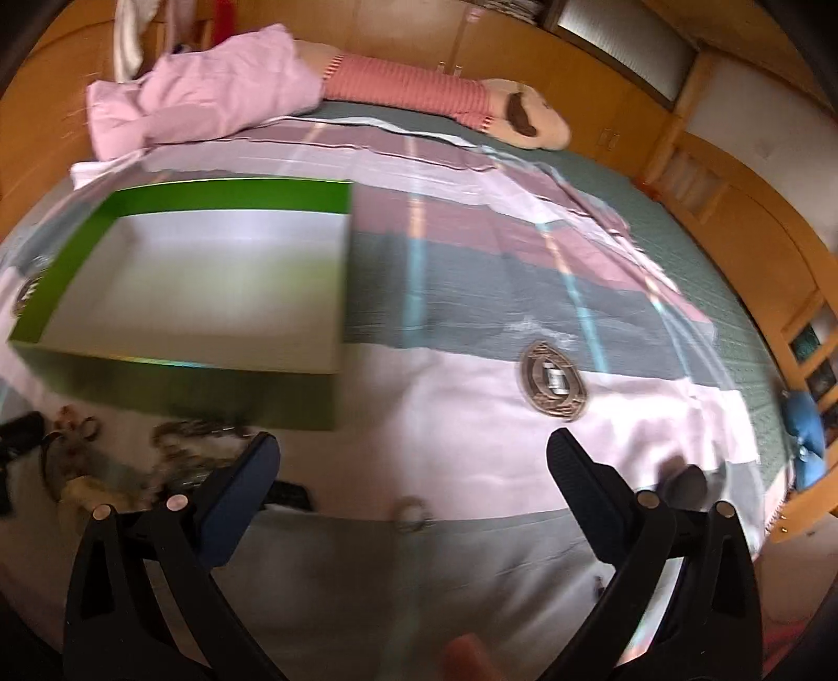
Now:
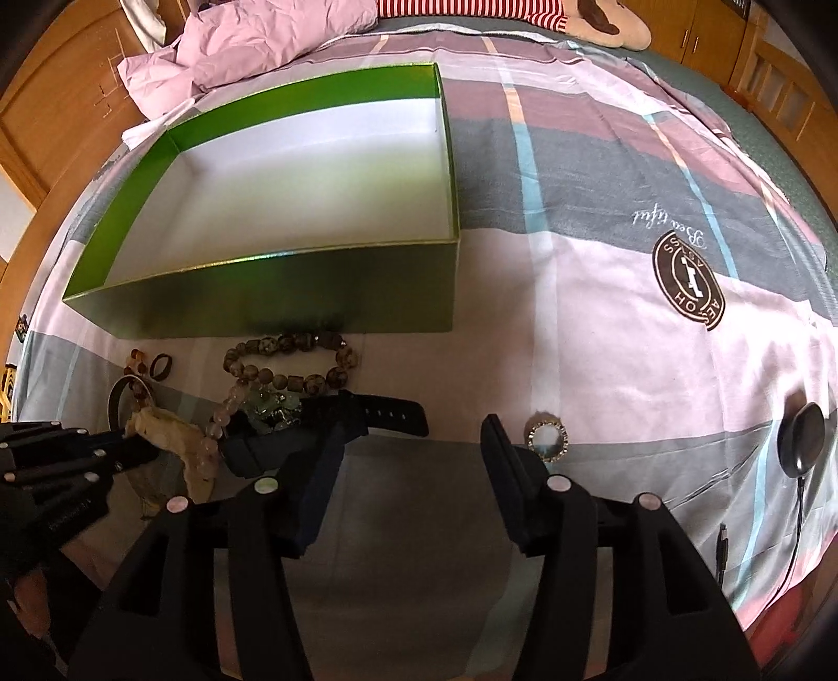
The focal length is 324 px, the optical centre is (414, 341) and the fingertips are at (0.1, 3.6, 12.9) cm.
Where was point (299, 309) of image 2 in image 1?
[213, 402]
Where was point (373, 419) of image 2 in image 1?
[270, 498]
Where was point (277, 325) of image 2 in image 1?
[194, 410]
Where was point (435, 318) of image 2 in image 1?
[322, 421]
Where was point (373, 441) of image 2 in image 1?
[272, 514]
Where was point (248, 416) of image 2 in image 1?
[170, 486]
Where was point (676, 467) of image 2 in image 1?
[536, 535]
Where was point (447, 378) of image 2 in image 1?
[330, 468]
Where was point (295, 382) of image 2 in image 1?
[209, 463]
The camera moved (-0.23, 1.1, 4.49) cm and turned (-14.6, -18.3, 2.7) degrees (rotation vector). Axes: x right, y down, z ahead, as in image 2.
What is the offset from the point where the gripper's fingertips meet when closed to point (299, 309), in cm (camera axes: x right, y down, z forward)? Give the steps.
Match in image 1: (213, 402)
Lens distortion: too large to triangulate
Estimated depth ≈ 15.1 cm
Right of the camera ≈ -5.6 cm
Down from the camera ≈ -1.5 cm
From the fingertips = (right, down, depth) - fingertips = (-5.6, -1.5, 15.1) - (0.1, 3.6, 12.9) = (-5.7, -5.1, 2.2) cm
Between the fingers? no
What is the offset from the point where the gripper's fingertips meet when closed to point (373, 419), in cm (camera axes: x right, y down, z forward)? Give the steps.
Match in image 1: (270, 498)
Lens distortion: too large to triangulate
Estimated depth ≈ 14.2 cm
Right of the camera = (x - centre x) · depth / focal length = (373 - 414) · 14.2 / 324 = -1.8 cm
Down from the camera = (y - centre y) · depth / focal length = (419 - 341) · 14.2 / 324 = 3.4 cm
From the fingertips = (right, down, depth) - fingertips = (-1.8, 3.4, 14.2) - (0.1, 3.6, 12.9) = (-1.9, -0.2, 1.3) cm
Between the fingers? maybe
